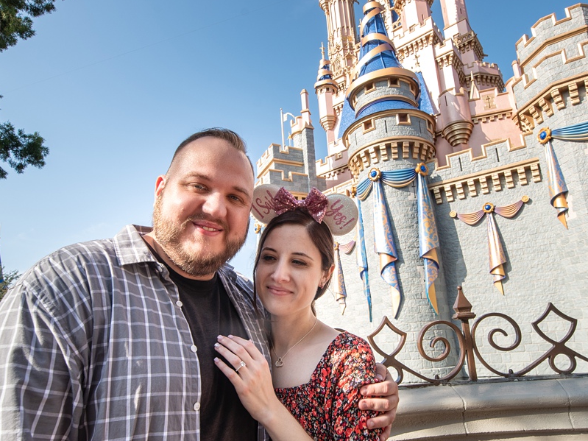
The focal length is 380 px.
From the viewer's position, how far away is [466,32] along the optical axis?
19.6m

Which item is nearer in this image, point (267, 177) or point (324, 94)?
point (267, 177)

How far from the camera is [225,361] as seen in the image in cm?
136

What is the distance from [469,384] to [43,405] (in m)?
2.47

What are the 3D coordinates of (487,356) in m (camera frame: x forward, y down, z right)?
(10.59, 3.98, 5.66)

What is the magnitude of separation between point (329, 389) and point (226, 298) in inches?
22.9

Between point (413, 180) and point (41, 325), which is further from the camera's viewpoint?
point (413, 180)

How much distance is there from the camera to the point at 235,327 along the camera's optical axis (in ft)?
5.06

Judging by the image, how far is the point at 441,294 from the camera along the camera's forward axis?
36.4 ft

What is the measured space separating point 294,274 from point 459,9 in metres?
23.4

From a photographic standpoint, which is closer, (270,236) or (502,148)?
(270,236)

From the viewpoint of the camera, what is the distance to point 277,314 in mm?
1731

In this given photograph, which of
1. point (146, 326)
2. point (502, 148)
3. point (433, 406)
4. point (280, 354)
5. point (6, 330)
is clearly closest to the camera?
point (6, 330)

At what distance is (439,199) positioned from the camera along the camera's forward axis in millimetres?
12240

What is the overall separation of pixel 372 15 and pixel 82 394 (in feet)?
54.8

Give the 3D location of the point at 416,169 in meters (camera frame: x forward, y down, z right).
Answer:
(12.07, -1.61, 3.97)

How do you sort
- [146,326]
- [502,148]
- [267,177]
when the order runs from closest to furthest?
[146,326] < [502,148] < [267,177]

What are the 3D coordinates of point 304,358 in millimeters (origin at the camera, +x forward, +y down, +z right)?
(1615, 597, 49)

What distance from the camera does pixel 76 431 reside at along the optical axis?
1061 mm

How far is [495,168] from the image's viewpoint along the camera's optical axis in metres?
11.3

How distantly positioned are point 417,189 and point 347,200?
1045cm

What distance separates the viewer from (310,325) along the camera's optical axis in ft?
5.88

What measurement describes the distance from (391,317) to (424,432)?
368 inches
